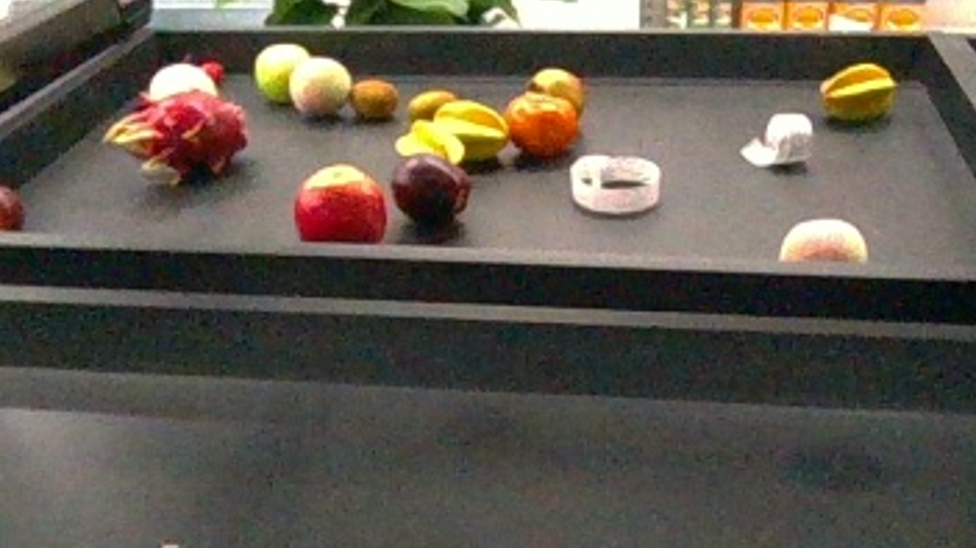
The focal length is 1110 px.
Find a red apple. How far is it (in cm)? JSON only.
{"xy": [340, 207], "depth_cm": 107.1}
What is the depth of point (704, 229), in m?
1.155
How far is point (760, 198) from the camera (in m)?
1.221
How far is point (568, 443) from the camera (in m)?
0.850
